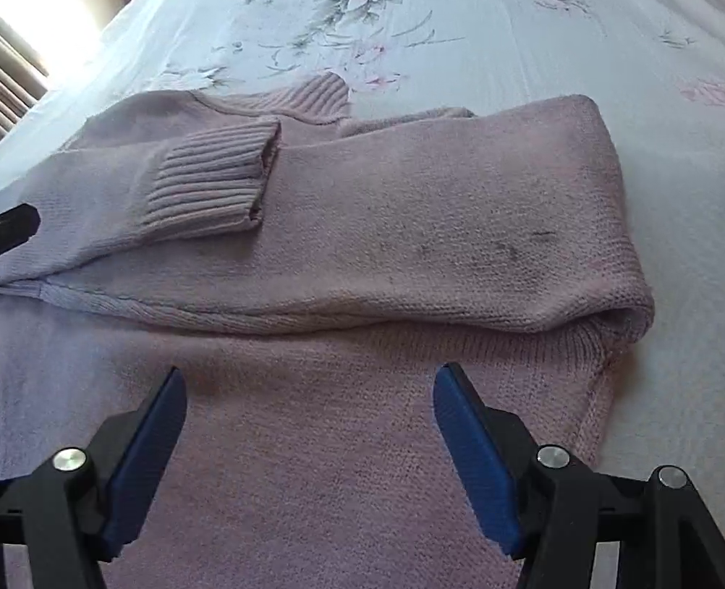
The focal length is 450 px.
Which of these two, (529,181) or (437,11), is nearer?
(529,181)

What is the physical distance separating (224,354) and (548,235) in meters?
0.150

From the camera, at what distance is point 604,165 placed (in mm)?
183

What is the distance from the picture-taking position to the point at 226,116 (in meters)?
0.311

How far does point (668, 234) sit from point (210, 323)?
0.718 feet

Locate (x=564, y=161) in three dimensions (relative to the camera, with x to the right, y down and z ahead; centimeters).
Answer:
(9.4, -5.8, 18.3)

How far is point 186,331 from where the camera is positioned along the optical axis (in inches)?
8.20

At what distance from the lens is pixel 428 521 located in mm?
139

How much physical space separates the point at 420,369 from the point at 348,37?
0.506 metres

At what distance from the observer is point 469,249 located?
0.607 ft

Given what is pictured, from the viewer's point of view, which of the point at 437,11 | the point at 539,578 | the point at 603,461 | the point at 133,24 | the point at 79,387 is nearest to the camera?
the point at 539,578

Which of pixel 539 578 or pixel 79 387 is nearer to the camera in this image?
pixel 539 578

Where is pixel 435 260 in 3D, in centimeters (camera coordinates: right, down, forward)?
(3.1, -1.4, 18.7)

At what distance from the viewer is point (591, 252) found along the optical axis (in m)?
0.153

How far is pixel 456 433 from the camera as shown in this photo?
10.2 cm

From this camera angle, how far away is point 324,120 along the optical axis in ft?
1.009

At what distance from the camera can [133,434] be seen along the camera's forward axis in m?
0.081

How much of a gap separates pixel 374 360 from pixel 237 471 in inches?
2.90

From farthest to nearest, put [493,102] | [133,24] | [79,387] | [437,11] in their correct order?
[133,24]
[437,11]
[493,102]
[79,387]

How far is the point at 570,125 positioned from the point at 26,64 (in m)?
1.361

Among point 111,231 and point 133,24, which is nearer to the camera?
point 111,231

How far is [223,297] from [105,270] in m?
0.098

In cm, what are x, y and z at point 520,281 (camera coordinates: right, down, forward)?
(6.3, -0.4, 16.9)
